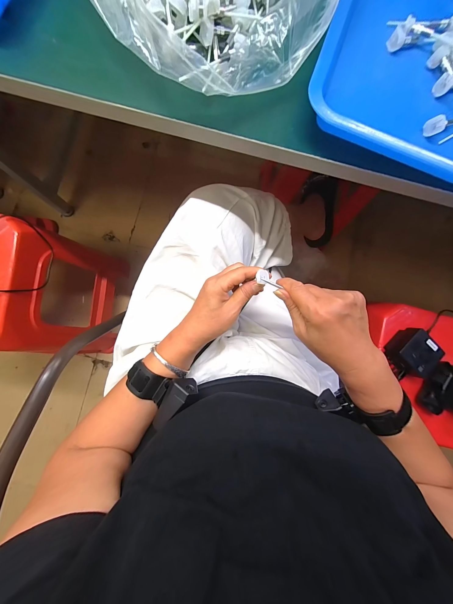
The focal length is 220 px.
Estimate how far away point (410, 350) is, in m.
0.438
